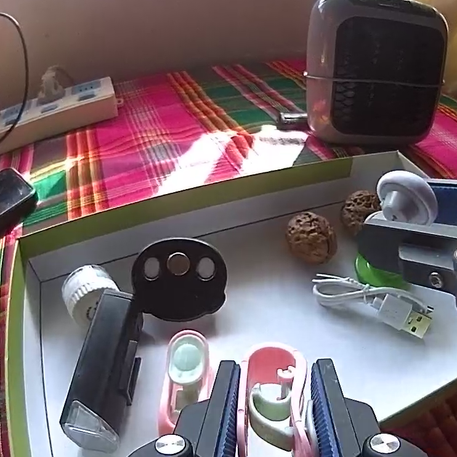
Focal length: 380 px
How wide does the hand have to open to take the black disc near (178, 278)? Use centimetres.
4.7 cm
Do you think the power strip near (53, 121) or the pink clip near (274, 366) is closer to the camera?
The pink clip
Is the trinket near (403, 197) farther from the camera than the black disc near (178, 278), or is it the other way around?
The black disc
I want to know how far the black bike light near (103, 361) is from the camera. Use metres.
0.132 m
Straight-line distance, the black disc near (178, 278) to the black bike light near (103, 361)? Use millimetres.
58 mm
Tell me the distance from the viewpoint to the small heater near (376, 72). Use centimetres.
25.4 cm
